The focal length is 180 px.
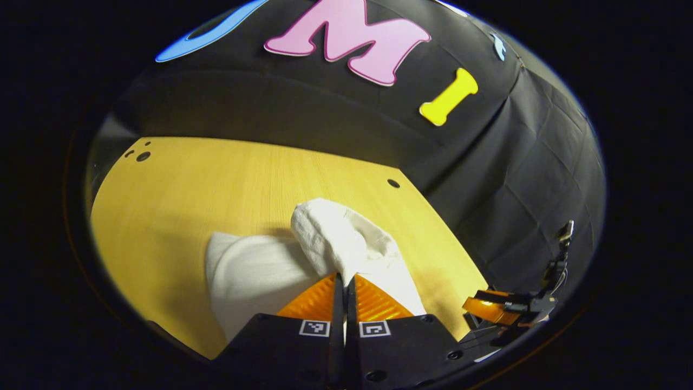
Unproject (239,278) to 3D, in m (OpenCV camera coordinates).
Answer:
(-0.122, 0.105, 0.150)

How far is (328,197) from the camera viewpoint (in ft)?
1.35

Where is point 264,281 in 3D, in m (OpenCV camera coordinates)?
(-0.091, 0.106, 0.157)

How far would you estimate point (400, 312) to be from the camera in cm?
7.5

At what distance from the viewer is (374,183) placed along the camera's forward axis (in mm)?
568

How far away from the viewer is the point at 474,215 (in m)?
0.69

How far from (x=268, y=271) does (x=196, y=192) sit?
0.25 m

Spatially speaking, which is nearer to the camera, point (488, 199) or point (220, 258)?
point (220, 258)

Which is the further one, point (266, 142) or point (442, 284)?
point (266, 142)

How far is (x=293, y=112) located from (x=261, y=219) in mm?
331

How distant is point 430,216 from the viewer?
0.57 meters

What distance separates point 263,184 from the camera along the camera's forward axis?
0.35 m

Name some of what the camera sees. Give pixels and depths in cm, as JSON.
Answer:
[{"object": "worktop", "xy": [216, 183], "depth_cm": 29.0}, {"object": "trousers", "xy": [254, 273], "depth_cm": 16.1}]

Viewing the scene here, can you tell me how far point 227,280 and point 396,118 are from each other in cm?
61.9

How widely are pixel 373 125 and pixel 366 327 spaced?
0.57 m

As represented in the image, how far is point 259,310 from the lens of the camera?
128 millimetres

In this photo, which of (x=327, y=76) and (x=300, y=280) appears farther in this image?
(x=327, y=76)

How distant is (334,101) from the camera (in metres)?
0.41
